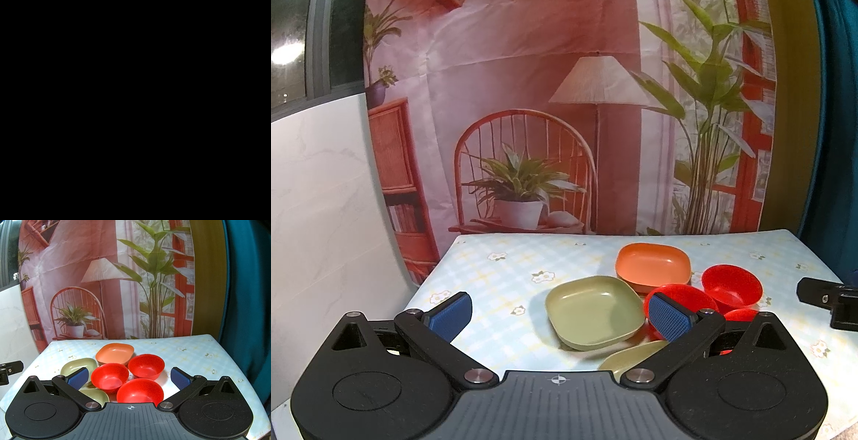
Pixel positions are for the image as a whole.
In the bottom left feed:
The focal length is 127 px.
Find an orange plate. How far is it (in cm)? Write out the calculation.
Position in the image: (114, 353)
Endpoints: (96, 353), (133, 354)
Span in the image = sqrt((133 - 96)^2 + (354 - 353)^2) = 37 px
True span: about 15.2 cm
Distance = focal length * true span / span in the image = 127 * 15.2 / 37 = 52.2 cm
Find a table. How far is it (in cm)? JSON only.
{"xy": [194, 348], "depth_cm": 52.8}
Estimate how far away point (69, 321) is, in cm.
75.5
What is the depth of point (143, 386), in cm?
33.2
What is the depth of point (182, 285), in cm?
55.9
